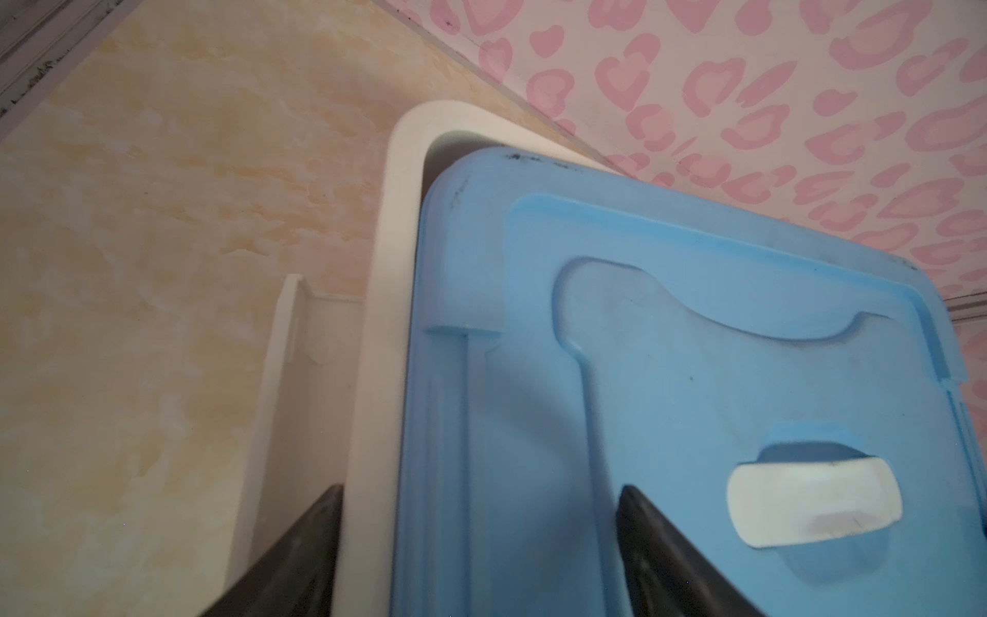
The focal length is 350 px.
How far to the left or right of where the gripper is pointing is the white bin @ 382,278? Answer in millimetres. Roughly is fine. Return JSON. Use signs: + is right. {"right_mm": -27}
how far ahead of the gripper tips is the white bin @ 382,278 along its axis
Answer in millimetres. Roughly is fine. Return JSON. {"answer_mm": 31}
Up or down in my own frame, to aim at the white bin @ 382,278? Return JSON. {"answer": "up"}
